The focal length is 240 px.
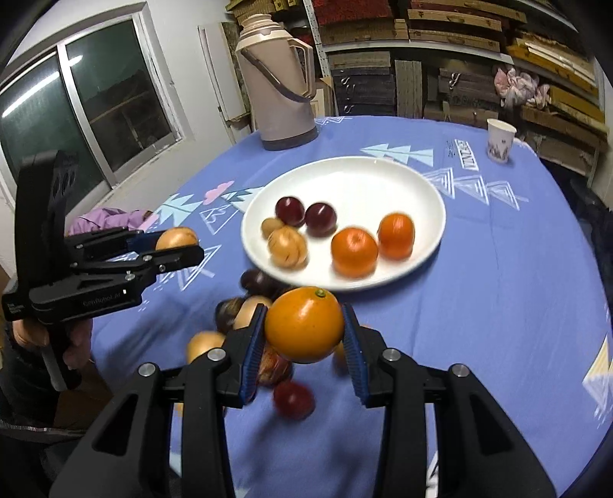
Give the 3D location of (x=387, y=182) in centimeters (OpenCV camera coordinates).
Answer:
(12.9, -10.7, 33.2)

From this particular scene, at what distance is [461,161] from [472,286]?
12.30 inches

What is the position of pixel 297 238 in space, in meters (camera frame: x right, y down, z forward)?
(-0.005, -0.014, 0.245)

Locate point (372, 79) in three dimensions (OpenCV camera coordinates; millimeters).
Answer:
(419, -1039, 1091)

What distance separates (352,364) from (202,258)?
0.142 metres

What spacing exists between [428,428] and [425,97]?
163.9cm

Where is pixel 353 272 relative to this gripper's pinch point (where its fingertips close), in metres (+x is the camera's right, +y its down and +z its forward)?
(0.047, -0.017, 0.093)

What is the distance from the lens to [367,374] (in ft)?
0.225

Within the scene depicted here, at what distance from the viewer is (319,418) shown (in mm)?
154

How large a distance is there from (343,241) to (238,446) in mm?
211

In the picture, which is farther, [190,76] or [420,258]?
[190,76]

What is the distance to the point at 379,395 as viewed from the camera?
60 mm

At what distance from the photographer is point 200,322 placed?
245 mm

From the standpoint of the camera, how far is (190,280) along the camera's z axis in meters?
0.298

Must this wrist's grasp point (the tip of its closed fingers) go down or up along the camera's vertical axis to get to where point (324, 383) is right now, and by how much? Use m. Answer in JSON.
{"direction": "down", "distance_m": 0.073}

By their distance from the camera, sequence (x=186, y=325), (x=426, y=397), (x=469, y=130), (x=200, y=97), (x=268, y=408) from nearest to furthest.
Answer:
(x=426, y=397), (x=268, y=408), (x=186, y=325), (x=469, y=130), (x=200, y=97)

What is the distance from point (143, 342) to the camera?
0.236 meters

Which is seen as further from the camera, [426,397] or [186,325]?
[186,325]

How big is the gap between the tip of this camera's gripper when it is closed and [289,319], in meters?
0.032

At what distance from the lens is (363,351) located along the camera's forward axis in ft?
0.259

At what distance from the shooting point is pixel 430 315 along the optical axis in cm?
19.3

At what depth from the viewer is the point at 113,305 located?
4.05 inches

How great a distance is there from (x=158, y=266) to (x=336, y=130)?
0.594m

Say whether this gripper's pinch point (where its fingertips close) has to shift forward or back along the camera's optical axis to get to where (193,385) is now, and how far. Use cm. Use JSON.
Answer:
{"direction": "back", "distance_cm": 7.1}

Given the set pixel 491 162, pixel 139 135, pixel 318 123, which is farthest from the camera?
pixel 139 135

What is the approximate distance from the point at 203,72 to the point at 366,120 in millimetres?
1295

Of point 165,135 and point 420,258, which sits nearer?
point 420,258
